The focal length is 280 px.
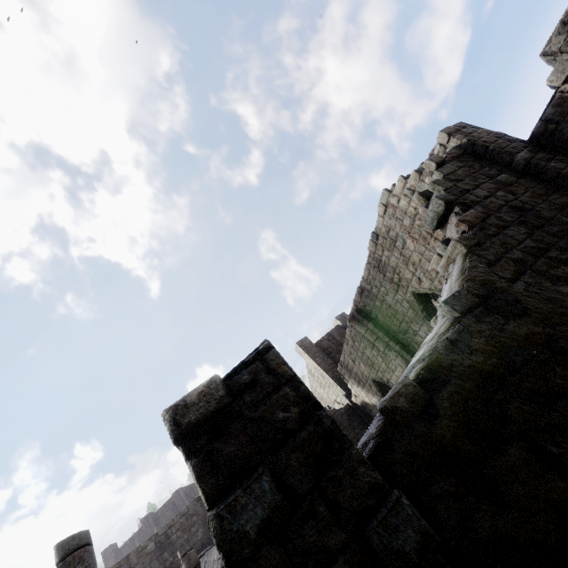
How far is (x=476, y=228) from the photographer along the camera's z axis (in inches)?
231

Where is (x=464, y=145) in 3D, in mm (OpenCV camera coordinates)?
(5246, -4009, 8250)

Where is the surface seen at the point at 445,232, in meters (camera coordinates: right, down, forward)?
(3.89, -1.23, 6.85)

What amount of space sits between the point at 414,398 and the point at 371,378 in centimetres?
1637

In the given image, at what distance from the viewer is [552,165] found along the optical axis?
7.01 metres

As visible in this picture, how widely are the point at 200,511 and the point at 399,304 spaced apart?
59.1 feet

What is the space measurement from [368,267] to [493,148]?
7.15 m

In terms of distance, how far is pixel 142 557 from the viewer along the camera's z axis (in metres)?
16.7

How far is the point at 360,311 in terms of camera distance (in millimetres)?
16000

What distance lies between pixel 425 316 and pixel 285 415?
37.8 ft

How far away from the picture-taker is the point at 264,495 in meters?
2.39

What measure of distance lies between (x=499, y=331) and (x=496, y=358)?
1.54 ft

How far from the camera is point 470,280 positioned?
15.9ft

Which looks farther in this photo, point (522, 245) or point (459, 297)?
point (522, 245)

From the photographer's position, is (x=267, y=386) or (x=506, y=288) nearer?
(x=267, y=386)

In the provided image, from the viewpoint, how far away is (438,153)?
8.91 meters

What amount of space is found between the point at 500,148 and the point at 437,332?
21.5ft

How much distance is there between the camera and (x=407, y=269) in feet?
39.9

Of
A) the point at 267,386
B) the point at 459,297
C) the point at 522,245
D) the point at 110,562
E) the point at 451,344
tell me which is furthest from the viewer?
the point at 110,562

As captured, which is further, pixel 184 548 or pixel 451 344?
pixel 184 548

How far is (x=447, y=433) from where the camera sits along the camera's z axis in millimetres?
3039

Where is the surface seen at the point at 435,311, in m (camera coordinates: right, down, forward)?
(6.64, 1.23, 12.47)

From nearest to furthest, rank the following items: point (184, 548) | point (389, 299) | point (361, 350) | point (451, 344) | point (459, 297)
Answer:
point (451, 344)
point (459, 297)
point (184, 548)
point (389, 299)
point (361, 350)
